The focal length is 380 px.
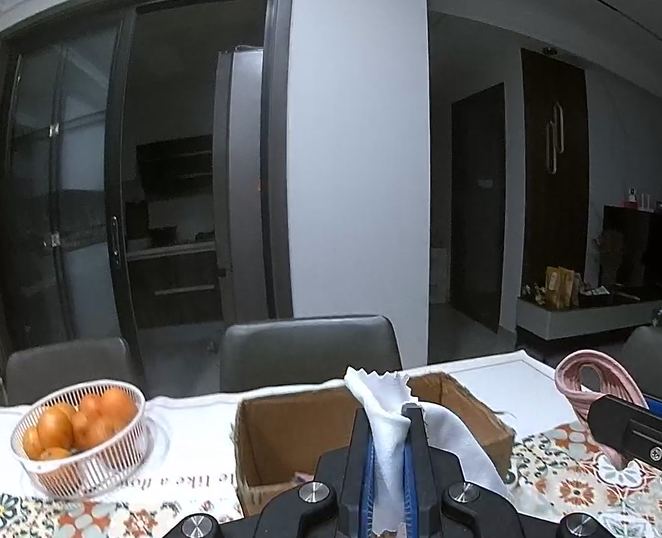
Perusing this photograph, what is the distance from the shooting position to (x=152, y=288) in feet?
10.587

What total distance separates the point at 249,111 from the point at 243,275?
724mm

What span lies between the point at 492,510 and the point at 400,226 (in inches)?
60.35

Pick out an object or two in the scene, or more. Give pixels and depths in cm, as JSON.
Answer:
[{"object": "open cardboard box", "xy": [269, 434], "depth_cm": 38.2}]

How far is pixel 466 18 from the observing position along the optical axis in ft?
6.520

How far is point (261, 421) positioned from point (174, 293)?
317.5cm

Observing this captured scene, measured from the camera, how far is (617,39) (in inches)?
81.65

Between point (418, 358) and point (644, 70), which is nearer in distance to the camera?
point (418, 358)

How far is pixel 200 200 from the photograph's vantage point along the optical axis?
3.413 m

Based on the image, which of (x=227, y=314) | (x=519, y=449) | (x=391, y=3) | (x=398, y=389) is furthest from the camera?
(x=227, y=314)

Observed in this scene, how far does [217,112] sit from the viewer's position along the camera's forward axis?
1615mm

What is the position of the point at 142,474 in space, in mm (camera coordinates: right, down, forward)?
(-289, 283, 449)

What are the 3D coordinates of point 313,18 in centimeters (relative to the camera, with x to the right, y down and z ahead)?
(-11.6, -106.0, 135.4)

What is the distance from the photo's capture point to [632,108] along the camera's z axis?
244.9 cm

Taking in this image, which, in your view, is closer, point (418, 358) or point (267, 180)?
point (267, 180)

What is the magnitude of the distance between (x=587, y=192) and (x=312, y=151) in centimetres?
232.5

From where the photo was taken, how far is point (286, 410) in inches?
15.07

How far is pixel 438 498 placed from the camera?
0.072 metres
